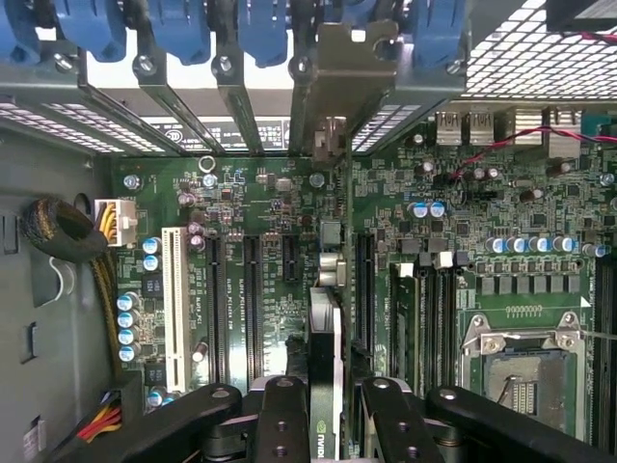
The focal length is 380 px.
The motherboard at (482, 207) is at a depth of 22 cm.
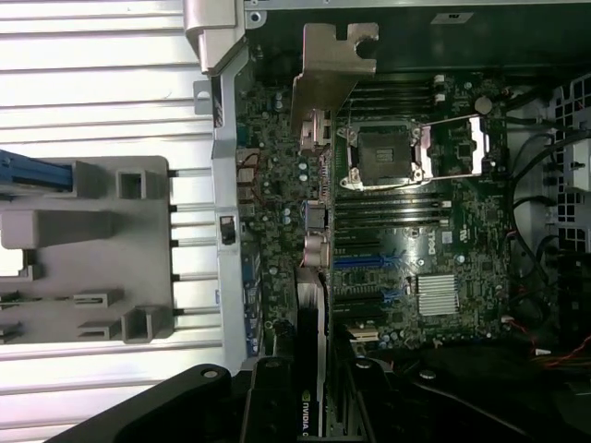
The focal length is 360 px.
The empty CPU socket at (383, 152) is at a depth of 40 cm.
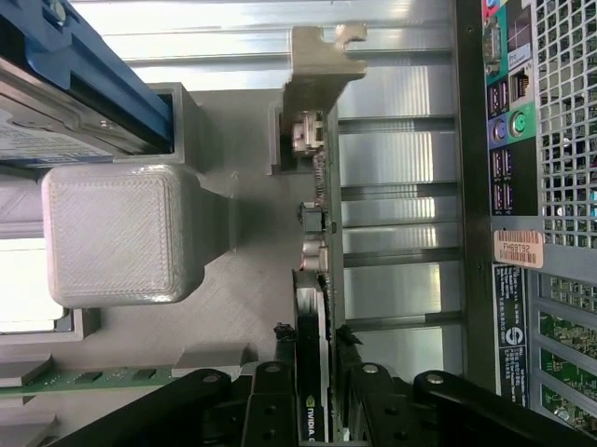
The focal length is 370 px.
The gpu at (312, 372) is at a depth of 14 cm.
